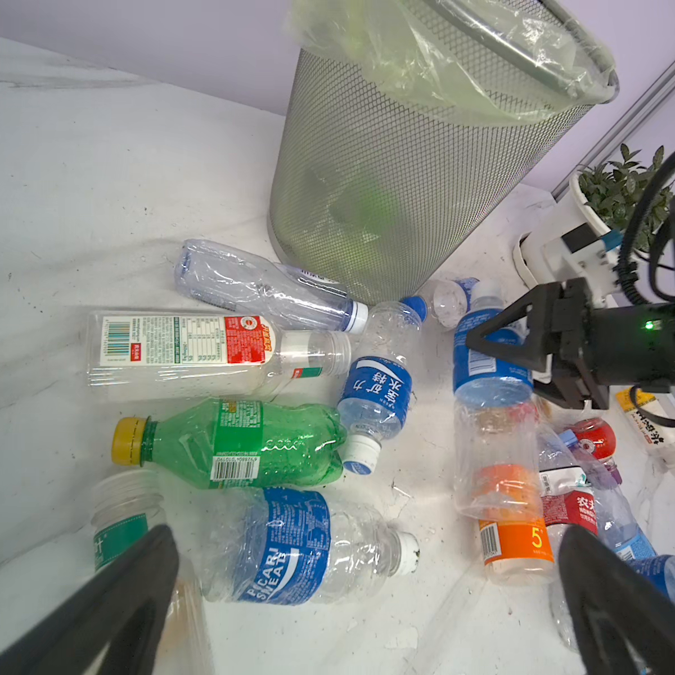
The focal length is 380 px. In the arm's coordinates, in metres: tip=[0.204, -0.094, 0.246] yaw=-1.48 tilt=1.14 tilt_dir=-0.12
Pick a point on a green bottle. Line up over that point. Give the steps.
Green bottle: at (239, 445)
Where the gripper would land: (239, 598)
Gap right in the picture ≈ -0.019 m
Gap up in the picture ≈ 0.081 m
Picture right, in the arm's axes = (cos(yaw), sin(yaw)) = (cos(-1.48), sin(-1.48)) = (0.091, -0.996)
Picture up, in the arm's axes = (-sin(yaw), cos(yaw)) = (0.996, 0.091)
Move = gap right × picture right + gap up × picture up = -0.019 × (0.091, -0.996) + 0.081 × (0.996, 0.091) = (0.079, 0.026) m
Goal = tip + move = (0.204, -0.094) + (0.079, 0.026) = (0.283, -0.068) m
Length of the move = √(0.079² + 0.026²) = 0.083 m
Lined up before the move (within 0.02 m)? 0.083 ≥ 0.02, so no
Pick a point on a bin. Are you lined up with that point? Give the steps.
Bin: at (402, 175)
Where the gripper would land: (239, 598)
Gap right in the picture ≈ 0.055 m
Gap up in the picture ≈ 0.255 m
Picture right, in the arm's axes = (cos(yaw), sin(yaw)) = (cos(-1.48), sin(-1.48)) = (0.091, -0.996)
Picture up, in the arm's axes = (-sin(yaw), cos(yaw)) = (0.996, 0.091)
Move = gap right × picture right + gap up × picture up = 0.055 × (0.091, -0.996) + 0.255 × (0.996, 0.091) = (0.259, -0.032) m
Goal = tip + move = (0.204, -0.094) + (0.259, -0.032) = (0.463, -0.126) m
Length of the move = √(0.259² + (-0.032)²) = 0.261 m
Lined up (within 0.02 m)? 0.261 ≥ 0.02, so no
